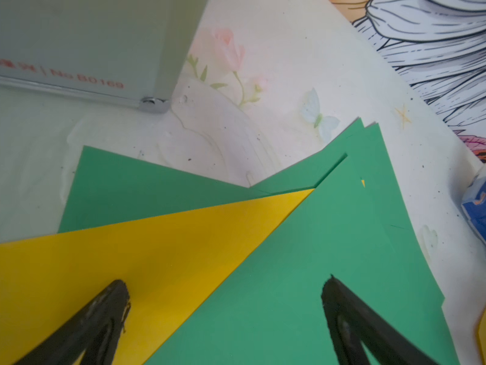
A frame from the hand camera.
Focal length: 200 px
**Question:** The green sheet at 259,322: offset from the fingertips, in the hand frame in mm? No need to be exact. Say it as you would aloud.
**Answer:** Nineteen millimetres right, forty-three millimetres down, twelve millimetres forward

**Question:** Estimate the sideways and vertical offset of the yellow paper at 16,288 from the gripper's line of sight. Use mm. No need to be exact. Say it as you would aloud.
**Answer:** Eighty-four millimetres left, fourteen millimetres up

